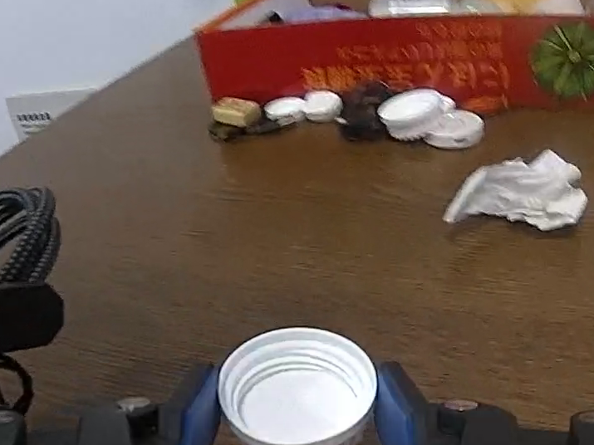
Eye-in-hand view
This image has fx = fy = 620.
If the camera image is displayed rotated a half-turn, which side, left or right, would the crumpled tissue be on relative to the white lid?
left

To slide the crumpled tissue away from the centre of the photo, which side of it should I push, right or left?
left

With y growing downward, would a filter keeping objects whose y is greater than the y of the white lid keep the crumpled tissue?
no

